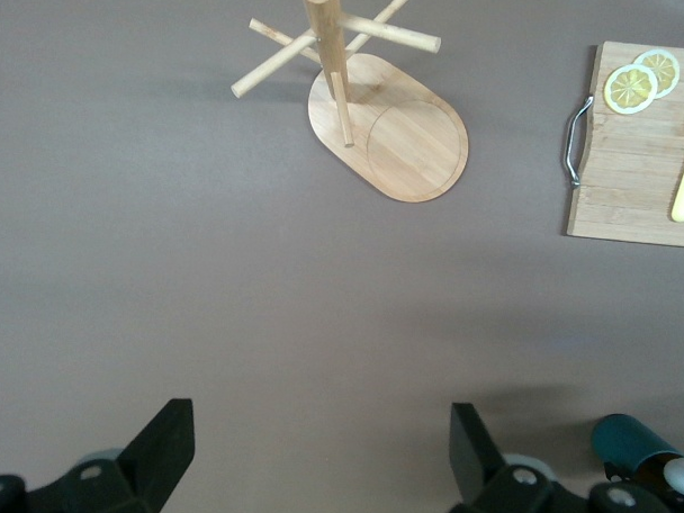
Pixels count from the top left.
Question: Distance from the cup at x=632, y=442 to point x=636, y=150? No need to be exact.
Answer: approximately 15 in

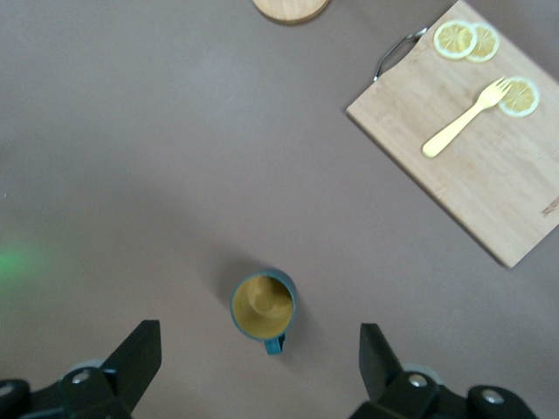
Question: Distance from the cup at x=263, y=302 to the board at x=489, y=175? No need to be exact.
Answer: approximately 15 in

